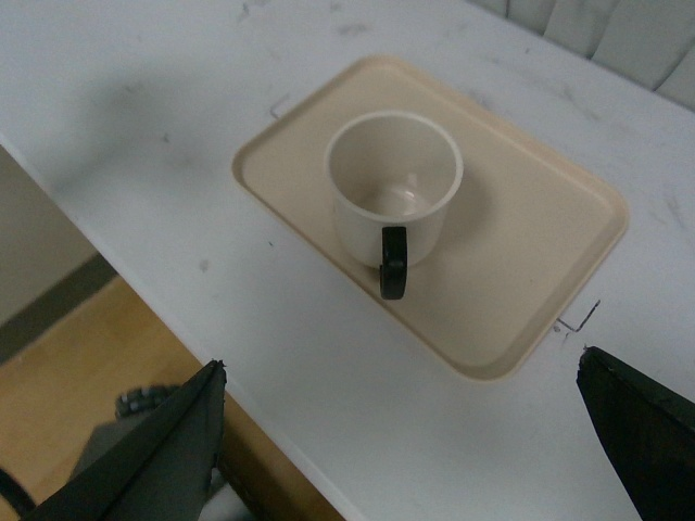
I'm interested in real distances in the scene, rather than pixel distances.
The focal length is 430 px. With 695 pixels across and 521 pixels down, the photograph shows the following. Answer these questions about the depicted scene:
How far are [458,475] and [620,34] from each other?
0.419 metres

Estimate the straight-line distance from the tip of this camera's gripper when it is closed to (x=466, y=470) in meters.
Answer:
0.232

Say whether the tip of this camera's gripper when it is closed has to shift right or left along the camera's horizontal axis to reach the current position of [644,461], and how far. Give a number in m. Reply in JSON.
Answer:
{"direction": "right", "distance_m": 0.048}

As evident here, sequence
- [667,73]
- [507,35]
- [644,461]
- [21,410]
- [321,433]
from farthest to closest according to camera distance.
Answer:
[21,410] → [507,35] → [667,73] → [321,433] → [644,461]

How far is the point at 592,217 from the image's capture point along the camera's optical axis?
14.47 inches

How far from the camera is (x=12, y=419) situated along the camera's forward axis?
3.545 ft

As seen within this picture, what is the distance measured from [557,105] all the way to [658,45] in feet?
0.305

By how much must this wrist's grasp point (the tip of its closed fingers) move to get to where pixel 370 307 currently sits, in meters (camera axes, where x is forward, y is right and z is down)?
(0.238, 0.010, 0.010)

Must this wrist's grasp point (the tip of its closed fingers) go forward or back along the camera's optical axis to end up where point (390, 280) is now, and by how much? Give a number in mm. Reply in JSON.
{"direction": "forward", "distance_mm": 185}

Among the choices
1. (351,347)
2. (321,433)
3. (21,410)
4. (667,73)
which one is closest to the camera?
(321,433)

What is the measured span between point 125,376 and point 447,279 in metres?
1.051

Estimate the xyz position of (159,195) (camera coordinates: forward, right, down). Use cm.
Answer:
(39.2, -17.2, -6.4)

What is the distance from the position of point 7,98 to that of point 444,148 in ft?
1.533

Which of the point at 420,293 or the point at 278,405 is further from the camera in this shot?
the point at 420,293

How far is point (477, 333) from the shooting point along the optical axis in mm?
328

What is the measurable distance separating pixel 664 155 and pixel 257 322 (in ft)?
1.289

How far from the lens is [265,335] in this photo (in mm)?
333

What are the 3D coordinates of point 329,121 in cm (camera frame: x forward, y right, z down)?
(42.3, -1.8, -14.2)

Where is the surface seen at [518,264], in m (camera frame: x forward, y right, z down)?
(0.351, 0.139, -0.001)

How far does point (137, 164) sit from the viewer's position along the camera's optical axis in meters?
0.409

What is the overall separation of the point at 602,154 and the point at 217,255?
1.178ft

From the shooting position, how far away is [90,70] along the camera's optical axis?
1.541 feet

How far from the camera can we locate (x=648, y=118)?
1.352 ft

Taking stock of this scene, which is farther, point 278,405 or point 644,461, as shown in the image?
point 278,405

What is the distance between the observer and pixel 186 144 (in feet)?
1.366

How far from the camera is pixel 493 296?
0.340 meters

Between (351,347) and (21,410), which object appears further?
(21,410)
